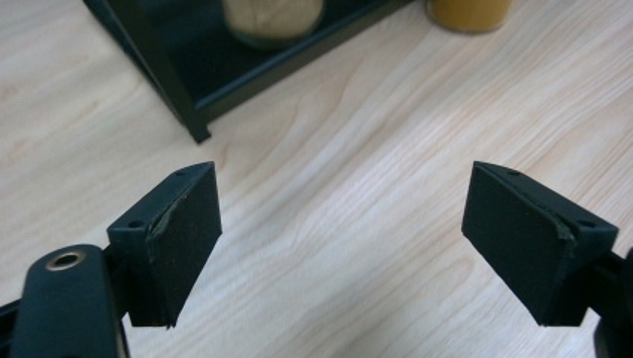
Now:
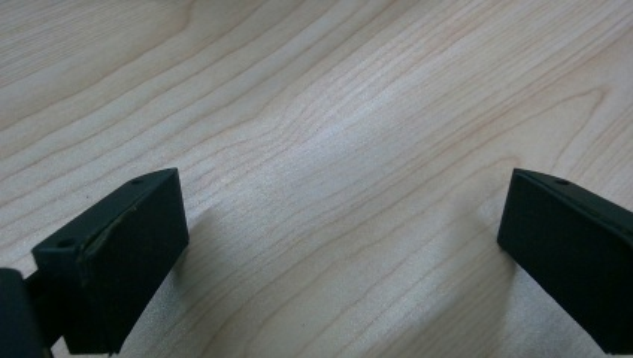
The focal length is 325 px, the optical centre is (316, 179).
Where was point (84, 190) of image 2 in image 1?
hidden
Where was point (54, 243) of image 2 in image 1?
on the gripper
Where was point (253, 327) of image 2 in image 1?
out of view
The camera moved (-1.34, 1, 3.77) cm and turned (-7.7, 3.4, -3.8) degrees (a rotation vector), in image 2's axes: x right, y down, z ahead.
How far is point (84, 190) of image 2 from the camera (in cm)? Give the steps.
In image 1: hidden, so can't triangulate
Estimated depth ≈ 11.1 cm
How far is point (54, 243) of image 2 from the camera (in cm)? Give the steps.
In image 1: it moves with the camera, so can't triangulate
Estimated depth ≈ 5.5 cm
